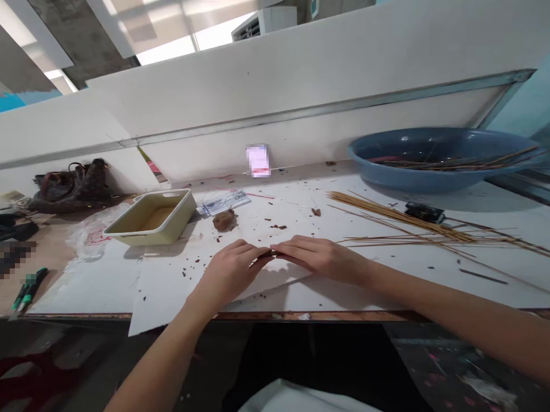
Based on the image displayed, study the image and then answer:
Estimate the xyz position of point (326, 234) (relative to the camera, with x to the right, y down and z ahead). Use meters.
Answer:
(0.122, 0.093, 0.470)

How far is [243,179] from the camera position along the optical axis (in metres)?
0.78

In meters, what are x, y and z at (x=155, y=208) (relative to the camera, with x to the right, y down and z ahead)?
(-0.432, 0.013, 0.575)

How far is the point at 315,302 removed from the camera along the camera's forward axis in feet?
1.10

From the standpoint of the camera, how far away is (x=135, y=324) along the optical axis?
11.32 inches

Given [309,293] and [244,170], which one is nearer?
[309,293]

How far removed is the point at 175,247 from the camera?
17.85 inches

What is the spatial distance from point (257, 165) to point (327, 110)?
32.8 cm

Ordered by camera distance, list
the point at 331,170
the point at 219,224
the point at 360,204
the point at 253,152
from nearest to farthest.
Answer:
the point at 219,224
the point at 360,204
the point at 253,152
the point at 331,170

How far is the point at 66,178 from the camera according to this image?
0.68 m

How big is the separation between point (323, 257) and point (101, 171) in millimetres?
994

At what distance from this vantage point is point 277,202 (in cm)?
59.6

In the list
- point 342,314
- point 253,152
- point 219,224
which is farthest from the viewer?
point 253,152

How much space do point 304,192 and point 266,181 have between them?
0.18 m

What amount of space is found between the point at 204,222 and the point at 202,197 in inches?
7.15

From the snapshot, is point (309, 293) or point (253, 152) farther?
point (253, 152)

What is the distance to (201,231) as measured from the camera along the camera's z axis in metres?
0.50

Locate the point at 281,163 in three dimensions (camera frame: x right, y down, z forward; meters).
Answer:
(0.023, -0.257, 0.817)

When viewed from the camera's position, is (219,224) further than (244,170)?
No

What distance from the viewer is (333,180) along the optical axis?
0.71 m

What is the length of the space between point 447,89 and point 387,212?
0.49 meters

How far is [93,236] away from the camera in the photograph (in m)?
0.52

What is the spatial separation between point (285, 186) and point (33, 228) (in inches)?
46.14
